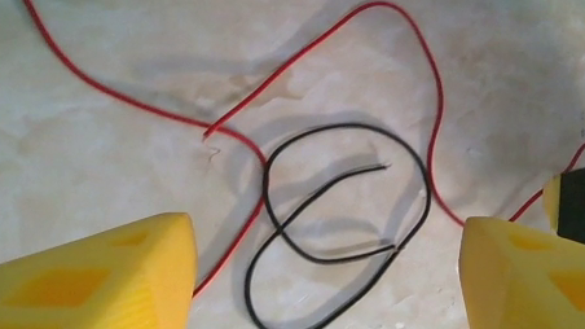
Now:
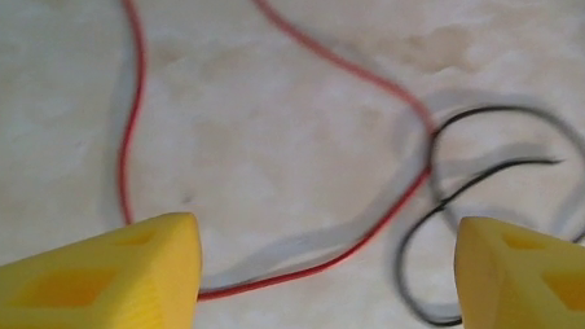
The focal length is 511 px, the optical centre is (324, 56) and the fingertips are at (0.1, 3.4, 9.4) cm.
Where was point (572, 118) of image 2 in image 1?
[396, 124]
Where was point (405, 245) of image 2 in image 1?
[251, 272]
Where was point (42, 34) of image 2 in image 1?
out of view
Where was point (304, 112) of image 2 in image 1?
[133, 167]
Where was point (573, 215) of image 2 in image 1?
[408, 211]
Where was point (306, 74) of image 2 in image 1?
[130, 131]
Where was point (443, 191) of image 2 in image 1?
[281, 215]
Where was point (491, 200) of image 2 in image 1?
[328, 213]
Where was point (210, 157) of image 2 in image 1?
[36, 234]
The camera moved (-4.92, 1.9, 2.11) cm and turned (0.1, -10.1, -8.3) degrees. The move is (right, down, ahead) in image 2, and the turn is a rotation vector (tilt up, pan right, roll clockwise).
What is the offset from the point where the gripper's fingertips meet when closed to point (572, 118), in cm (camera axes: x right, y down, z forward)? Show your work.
In image 1: (396, 124)
Lens distortion: small
Corrected for the turn = (396, 124) rotated by (-0.1, 10.1, 8.3) degrees = (480, 144)
Disparity in x = 480 - 572 = -92 px
Pixels from centre = 480 - 324 = 156 px
Depth = (focal length * move right - pixels from centre * move ahead) / disparity = (511 * (-4.92) - 156 * 2.11) / (-92) = (-2514.12 - 329.16) / (-92) = -2843.28 / (-92) = 30.9 cm
Right of the camera: about 15.2 cm
Down from the camera: about 3.8 cm
From the fingertips = (right, down, depth) - fingertips = (15.2, 3.8, 30.9) - (0.1, 3.4, 9.4) = (15.1, 0.4, 21.5) cm
Is that point where the fingertips would close? no
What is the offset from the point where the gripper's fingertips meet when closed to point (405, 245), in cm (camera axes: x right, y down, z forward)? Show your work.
In image 1: (251, 272)
Lens distortion: small
Corrected for the turn = (251, 272) rotated by (-0.1, 10.1, 8.3) degrees = (311, 264)
Disparity in x = 311 - 405 = -94 px
Pixels from centre = 311 - 324 = -13 px
Depth = (focal length * move right - pixels from centre * move ahead) / disparity = (511 * (-4.92) - (-13) * 2.11) / (-94) = (-2514.12 - (-27.43)) / (-94) = -2486.69 / (-94) = 26.5 cm
Right of the camera = (x - centre x) * depth / focal length = (405 - 324) * 26.5 / 511 = 4.2 cm
Down from the camera = (y - centre y) * depth / focal length = (245 - 56) * 26.5 / 511 = 9.8 cm
From the fingertips = (right, down, depth) - fingertips = (4.2, 9.8, 26.5) - (0.1, 3.4, 9.4) = (4.1, 6.4, 17.1) cm
Is that point where the fingertips would close? no
